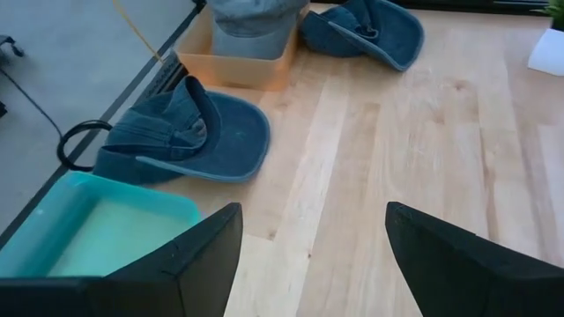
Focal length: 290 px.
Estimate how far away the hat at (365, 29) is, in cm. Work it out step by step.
True size ≈ 20.4 cm
Edges: (306, 16), (422, 42)
Size in the image = √((422 − 306)² + (42 − 16)²) = 119 px
Distance = focal length × true size ÷ size in the image = 290 × 20.4 ÷ 119 = 49.7 cm
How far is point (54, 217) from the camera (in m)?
0.329
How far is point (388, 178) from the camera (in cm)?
37.0
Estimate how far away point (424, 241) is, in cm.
8.1
